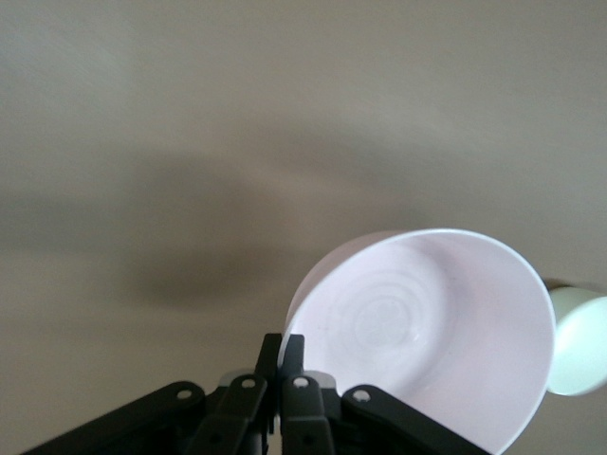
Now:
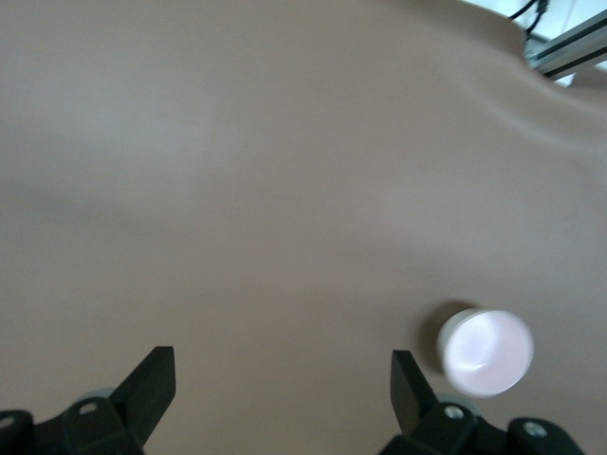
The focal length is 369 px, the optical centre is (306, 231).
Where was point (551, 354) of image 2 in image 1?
out of view
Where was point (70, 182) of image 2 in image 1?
out of view
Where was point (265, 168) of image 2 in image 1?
[247, 113]
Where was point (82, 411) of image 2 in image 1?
on the gripper
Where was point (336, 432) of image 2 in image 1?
out of view
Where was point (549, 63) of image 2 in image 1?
out of view
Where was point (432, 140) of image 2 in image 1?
[530, 39]
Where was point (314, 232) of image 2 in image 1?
[343, 219]
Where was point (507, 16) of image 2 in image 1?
out of view
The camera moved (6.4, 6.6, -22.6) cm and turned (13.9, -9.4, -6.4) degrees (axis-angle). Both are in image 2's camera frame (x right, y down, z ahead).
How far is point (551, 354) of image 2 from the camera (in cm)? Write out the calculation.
In image 1: out of view, so can't triangulate
Estimated depth ≈ 54.9 cm
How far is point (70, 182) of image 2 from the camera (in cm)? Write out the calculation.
In image 1: out of view, so can't triangulate
Estimated depth ≈ 48.6 cm
